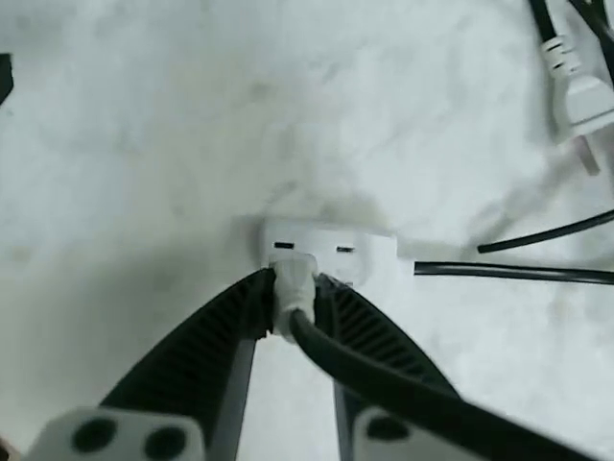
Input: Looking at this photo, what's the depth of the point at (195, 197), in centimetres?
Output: 17.7
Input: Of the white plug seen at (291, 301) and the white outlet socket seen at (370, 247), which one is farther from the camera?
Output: white outlet socket
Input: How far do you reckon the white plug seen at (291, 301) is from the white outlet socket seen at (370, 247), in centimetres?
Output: 6.3
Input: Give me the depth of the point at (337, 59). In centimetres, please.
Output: 17.7
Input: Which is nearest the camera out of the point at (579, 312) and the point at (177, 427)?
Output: point at (177, 427)
